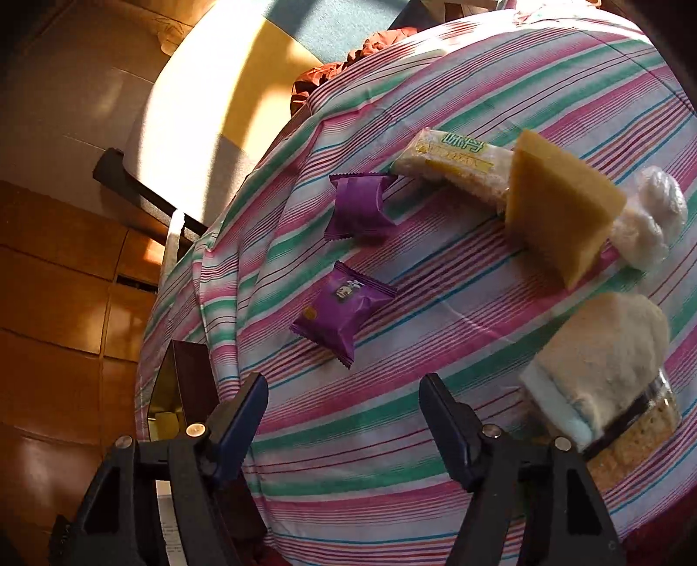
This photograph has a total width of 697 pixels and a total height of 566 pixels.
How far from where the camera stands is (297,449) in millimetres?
200

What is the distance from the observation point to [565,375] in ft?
0.25

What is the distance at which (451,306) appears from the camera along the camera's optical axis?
15.9 cm

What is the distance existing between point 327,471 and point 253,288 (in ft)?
0.67

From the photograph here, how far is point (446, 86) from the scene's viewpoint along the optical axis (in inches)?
7.53

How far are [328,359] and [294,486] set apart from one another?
120 millimetres

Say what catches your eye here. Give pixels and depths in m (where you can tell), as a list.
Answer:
- white-and-yellow wrapped bar (453, 163): 0.150 m
- folded cream cloth (600, 361)
- tan wedge sponge (562, 204): 0.079 m
- striped cloth (392, 417): 0.162 m

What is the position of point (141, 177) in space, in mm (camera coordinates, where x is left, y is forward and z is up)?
(781, 732, 493)

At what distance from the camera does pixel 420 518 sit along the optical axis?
12.6cm

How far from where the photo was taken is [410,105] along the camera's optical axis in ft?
0.71

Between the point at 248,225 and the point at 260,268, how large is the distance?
98 millimetres

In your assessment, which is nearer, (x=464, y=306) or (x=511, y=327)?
(x=511, y=327)

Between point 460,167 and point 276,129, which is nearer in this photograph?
point 460,167

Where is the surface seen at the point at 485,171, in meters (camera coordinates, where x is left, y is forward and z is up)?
(-0.091, 0.137, 0.084)

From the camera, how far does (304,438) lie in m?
0.20

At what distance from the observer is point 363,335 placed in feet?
0.63

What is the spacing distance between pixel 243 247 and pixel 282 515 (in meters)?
0.32

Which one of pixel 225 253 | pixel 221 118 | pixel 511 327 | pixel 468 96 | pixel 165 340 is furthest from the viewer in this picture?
pixel 221 118
